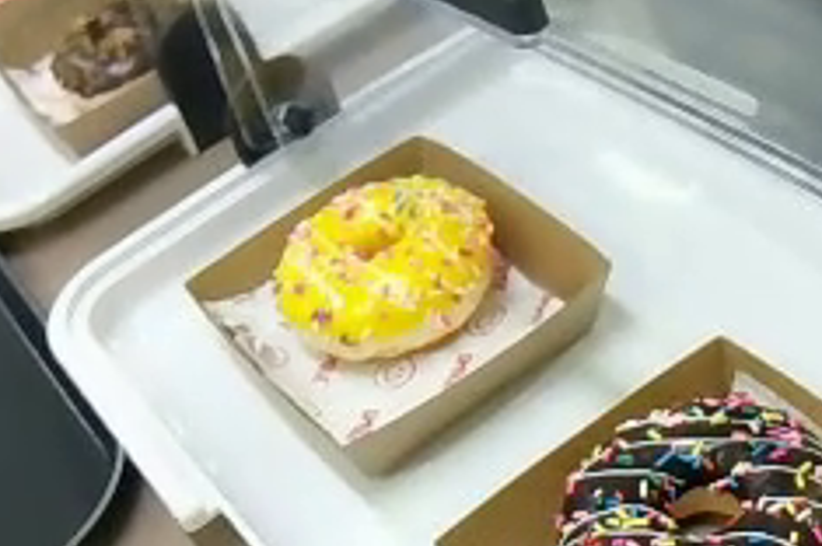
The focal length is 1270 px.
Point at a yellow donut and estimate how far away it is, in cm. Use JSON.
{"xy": [383, 271], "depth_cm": 49.9}
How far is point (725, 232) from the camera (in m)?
0.519
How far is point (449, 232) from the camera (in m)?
0.505
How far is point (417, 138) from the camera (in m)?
0.563
